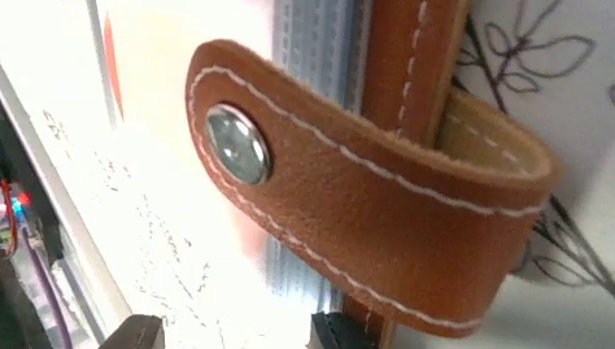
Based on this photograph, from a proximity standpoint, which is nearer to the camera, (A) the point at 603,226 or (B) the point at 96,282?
(A) the point at 603,226

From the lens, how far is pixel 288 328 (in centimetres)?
11.5

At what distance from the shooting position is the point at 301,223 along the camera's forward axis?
6.1 cm

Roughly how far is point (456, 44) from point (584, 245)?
23mm

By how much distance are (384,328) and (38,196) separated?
30.0 cm

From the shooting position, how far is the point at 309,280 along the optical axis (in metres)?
0.093

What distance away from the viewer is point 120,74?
5.56 inches

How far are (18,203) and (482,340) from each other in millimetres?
372

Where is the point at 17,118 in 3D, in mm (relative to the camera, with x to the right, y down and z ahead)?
(-179, -34, 322)

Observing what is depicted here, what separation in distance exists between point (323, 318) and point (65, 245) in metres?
0.285

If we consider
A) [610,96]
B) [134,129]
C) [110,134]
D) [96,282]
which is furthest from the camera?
[96,282]

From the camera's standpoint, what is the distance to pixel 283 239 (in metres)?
0.066

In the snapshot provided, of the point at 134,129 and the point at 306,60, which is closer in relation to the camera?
the point at 306,60

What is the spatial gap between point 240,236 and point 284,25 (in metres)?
0.058

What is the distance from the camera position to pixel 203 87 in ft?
0.207

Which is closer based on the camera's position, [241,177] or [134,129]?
[241,177]

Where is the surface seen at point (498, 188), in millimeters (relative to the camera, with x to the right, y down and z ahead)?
(16, 1, 51)

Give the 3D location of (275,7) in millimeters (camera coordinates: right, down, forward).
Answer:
(-4, -22, 71)

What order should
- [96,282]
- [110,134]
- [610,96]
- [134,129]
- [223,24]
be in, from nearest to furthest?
[610,96] < [223,24] < [134,129] < [110,134] < [96,282]

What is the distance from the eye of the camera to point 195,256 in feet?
0.490

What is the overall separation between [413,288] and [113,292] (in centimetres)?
23.7

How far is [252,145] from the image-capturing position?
60 mm

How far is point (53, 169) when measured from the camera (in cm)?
29.3
